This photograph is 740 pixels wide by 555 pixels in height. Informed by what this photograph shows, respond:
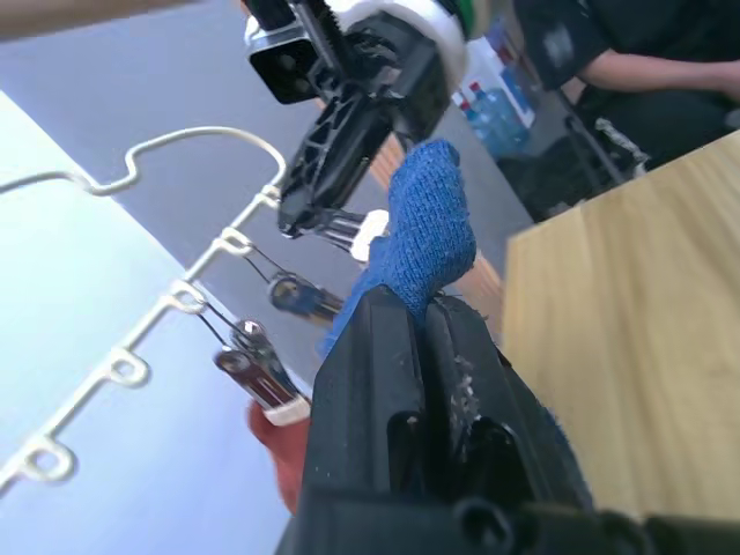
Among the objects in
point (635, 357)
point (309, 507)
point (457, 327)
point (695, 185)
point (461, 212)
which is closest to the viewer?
point (309, 507)

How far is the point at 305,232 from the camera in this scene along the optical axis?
0.194m

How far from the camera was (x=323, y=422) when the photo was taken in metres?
0.064

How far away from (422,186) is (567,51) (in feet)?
3.277

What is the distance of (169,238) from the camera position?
0.873 m

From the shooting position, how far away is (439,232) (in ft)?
0.309

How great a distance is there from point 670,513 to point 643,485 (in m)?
0.020

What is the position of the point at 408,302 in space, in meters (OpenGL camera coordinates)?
(0.008, -0.005, -0.087)

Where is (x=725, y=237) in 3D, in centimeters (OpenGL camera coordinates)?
(29.2, 2.9, -36.4)

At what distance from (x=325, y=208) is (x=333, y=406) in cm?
13.2

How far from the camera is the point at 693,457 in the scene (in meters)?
0.262

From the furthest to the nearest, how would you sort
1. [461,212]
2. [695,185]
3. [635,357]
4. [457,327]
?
[695,185], [635,357], [461,212], [457,327]

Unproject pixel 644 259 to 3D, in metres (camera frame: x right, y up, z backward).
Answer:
(0.249, 0.012, -0.403)

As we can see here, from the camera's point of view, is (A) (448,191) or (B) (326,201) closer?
(A) (448,191)

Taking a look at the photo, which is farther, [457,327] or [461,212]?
[461,212]

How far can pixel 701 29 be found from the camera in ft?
2.835

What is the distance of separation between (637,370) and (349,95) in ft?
0.931

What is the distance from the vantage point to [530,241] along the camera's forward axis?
1.781 ft

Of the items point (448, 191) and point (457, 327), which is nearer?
point (457, 327)

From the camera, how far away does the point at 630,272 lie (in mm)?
402

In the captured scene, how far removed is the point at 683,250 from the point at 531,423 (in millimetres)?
405

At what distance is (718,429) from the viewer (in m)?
0.264
